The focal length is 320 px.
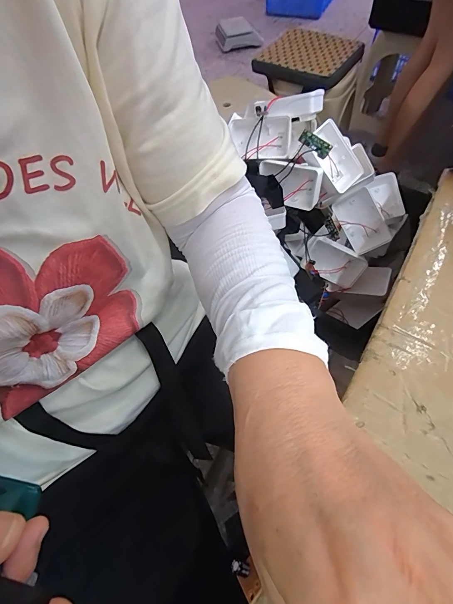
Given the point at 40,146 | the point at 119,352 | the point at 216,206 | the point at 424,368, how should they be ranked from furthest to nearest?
the point at 119,352 > the point at 216,206 > the point at 424,368 > the point at 40,146

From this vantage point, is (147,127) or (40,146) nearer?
(40,146)

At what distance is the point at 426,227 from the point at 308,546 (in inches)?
10.25

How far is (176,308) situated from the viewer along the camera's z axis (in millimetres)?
368

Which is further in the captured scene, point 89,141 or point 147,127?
point 147,127

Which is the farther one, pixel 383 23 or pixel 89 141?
pixel 383 23

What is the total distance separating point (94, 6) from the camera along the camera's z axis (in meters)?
0.162

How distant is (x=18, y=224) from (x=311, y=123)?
17.26 inches

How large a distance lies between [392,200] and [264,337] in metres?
0.523

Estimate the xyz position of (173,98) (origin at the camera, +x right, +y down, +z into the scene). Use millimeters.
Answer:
(-34, -129, 204)

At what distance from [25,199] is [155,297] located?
5.25 inches

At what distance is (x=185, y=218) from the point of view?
252mm

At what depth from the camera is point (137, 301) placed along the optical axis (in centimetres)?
28.2

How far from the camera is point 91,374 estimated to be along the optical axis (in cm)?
27.9

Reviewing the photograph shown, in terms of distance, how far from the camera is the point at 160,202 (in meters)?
0.247

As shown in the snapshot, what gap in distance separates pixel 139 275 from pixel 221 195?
0.095 m

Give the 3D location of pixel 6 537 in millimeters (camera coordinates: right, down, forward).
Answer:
(-81, 87, 118)

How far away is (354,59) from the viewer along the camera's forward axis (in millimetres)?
1145

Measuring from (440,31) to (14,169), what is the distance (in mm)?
1350

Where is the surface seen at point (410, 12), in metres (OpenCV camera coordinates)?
(0.654, -1.028, 1.139)

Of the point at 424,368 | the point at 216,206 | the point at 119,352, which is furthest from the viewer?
the point at 119,352

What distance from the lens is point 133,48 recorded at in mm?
180

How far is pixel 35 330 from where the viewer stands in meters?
0.210
